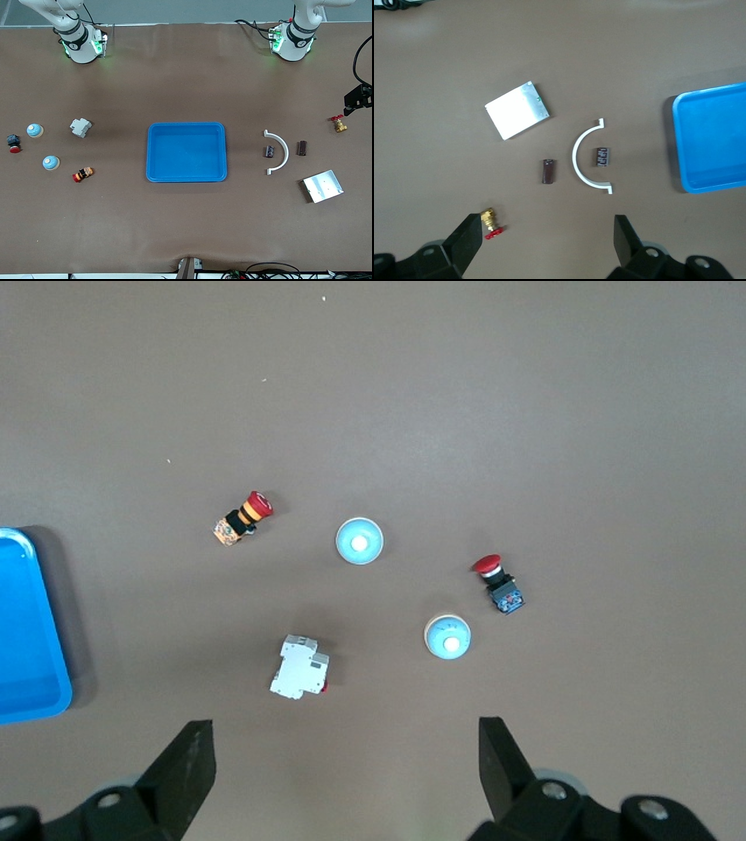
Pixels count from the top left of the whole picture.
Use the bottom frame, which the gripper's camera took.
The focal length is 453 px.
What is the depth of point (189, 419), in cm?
59.2
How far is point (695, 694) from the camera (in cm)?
66.2
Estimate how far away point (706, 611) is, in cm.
64.3
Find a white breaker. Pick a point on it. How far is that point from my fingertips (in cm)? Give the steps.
Where the fingertips would meet: pixel (345, 726), depth ≈ 16.4 cm
White breaker: pixel (300, 669), depth ≈ 60.9 cm
Ahead = object depth - fingertip depth = 60.9 - 16.4 = 44.5 cm
Right of the fingertips ≈ -9.1 cm
Down from the fingertips ≈ 8.5 cm
Distance = sqrt(ahead^2 + right^2 + down^2) = sqrt(44.5^2 + (-9.1)^2 + 8.5^2) = 46.2 cm
